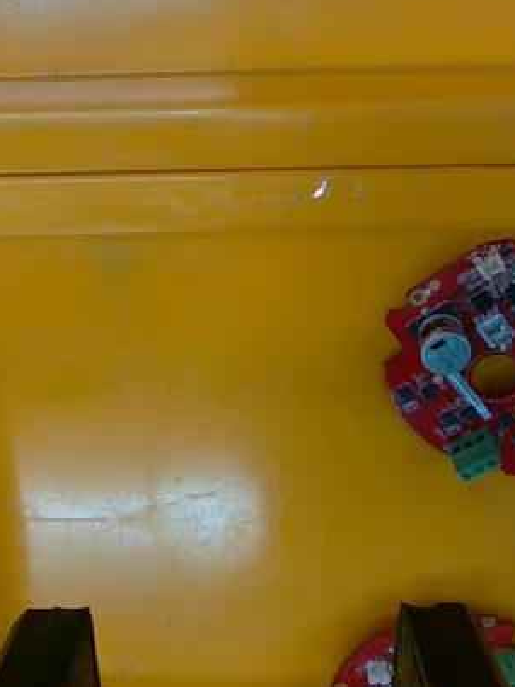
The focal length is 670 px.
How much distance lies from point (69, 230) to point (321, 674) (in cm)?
24.3

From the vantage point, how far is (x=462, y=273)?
22.6 cm

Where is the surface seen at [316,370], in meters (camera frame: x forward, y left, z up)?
(0.250, -0.022, -0.010)

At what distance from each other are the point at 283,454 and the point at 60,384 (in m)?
0.090

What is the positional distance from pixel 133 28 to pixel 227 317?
101mm

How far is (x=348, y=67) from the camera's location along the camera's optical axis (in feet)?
0.679

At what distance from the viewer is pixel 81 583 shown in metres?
0.296

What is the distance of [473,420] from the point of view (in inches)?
9.91

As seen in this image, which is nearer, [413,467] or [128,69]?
[128,69]

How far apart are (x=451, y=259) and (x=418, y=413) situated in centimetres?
6.0

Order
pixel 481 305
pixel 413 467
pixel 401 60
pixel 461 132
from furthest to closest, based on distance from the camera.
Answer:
pixel 413 467, pixel 481 305, pixel 401 60, pixel 461 132

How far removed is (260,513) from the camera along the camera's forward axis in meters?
0.278

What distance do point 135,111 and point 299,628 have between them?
0.238 m

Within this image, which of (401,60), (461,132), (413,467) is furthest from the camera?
(413,467)

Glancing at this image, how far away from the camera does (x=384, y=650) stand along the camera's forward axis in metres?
0.292

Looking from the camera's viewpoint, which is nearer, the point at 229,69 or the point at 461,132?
the point at 461,132

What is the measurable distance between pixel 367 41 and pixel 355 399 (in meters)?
0.126

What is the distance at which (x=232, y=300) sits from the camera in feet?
0.789

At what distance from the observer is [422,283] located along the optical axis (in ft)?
0.762

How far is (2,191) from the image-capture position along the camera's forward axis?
0.163m

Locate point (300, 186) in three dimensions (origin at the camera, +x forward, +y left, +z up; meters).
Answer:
(0.160, -0.010, 0.038)

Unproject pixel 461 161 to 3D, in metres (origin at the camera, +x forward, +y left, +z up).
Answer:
(0.156, -0.048, 0.043)

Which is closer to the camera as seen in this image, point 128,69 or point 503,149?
point 503,149
